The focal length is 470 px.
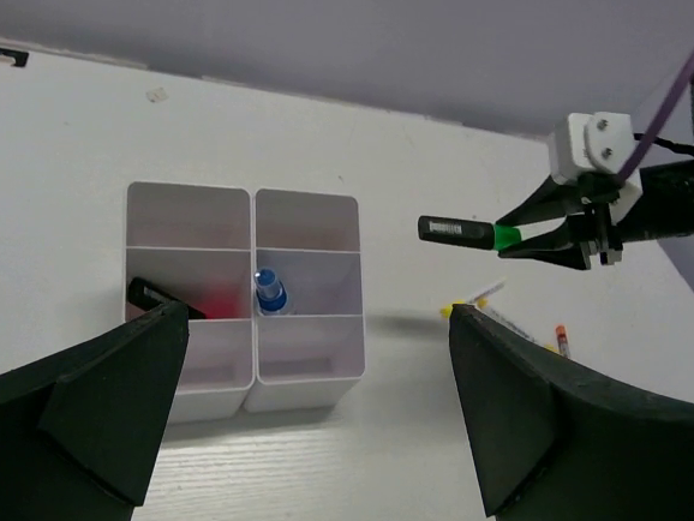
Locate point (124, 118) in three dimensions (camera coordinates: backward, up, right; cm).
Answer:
(-56.8, 17.5, -27.4)

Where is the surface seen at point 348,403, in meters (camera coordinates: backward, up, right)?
(-0.452, -0.138, 0.001)

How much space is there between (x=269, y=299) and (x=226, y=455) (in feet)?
0.460

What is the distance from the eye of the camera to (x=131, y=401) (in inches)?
4.25

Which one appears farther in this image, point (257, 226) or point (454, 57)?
point (454, 57)

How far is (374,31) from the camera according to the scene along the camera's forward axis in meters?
0.698

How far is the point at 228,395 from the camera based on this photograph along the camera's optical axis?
0.357 m

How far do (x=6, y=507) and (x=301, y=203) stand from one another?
0.356 meters

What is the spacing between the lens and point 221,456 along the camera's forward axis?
0.385 meters

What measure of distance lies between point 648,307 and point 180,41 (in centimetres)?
78.5

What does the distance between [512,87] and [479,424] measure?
2.749ft

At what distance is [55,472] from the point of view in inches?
3.14

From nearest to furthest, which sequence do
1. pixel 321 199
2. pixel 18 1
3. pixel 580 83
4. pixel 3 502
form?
pixel 3 502, pixel 321 199, pixel 18 1, pixel 580 83

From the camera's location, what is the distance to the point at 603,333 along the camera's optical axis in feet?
2.103

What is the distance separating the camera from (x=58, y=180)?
1.590 feet

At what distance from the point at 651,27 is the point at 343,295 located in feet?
2.439

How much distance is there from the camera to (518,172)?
0.808 meters

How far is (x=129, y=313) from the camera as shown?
0.352 meters

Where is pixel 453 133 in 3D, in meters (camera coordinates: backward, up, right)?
(-0.809, 0.216, 0.181)

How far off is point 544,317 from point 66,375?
2.026ft

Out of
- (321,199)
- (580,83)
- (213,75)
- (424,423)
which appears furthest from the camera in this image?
(580,83)

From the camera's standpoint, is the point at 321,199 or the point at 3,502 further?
the point at 321,199

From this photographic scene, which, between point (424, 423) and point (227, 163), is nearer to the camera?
point (424, 423)
